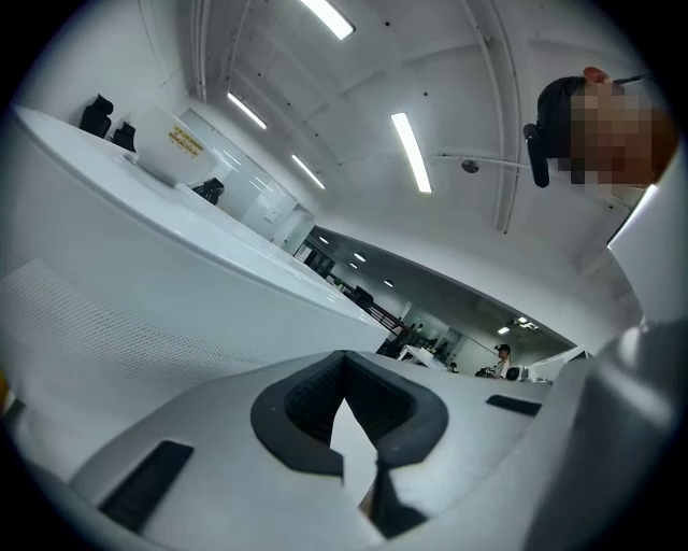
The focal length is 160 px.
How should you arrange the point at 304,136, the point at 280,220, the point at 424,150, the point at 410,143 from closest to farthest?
the point at 410,143 < the point at 424,150 < the point at 304,136 < the point at 280,220

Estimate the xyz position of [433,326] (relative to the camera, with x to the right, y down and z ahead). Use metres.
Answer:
(2.456, 1.476, 3.931)

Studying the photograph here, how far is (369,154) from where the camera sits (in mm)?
3251

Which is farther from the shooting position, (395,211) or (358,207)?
(358,207)

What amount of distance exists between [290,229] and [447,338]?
230.50 inches

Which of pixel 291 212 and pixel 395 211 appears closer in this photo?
pixel 395 211

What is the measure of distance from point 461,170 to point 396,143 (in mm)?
1331

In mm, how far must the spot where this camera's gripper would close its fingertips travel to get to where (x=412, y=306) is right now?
4771

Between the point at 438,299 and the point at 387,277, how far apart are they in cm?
157.0

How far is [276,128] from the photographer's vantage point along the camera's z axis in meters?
3.673

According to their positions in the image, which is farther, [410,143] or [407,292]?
[407,292]

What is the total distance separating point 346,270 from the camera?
5.511 m

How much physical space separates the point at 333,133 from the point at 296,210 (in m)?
2.682

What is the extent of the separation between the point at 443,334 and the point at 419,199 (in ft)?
11.400

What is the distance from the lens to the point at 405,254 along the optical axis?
10.781 feet

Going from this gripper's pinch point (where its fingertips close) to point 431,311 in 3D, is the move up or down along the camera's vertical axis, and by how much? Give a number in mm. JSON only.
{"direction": "down", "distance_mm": 1016}

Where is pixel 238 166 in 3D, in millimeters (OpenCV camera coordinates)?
(-2906, -2942, 3573)

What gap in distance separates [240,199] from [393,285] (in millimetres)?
5086

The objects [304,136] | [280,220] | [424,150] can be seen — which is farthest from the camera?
[280,220]

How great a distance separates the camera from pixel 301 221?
17.771 ft

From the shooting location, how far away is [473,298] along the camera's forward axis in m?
3.557

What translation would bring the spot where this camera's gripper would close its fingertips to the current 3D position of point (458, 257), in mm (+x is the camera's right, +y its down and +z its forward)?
(2130, -319, 2518)

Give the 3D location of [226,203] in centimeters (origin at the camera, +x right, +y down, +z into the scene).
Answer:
(-321.6, -188.4, 372.7)

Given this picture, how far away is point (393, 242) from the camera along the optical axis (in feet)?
11.642

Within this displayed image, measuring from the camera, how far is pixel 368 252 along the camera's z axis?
5.234 m

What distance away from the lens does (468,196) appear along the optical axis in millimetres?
2353

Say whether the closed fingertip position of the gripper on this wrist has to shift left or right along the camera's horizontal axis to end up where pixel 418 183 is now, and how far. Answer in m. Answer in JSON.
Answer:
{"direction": "right", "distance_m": 1.098}
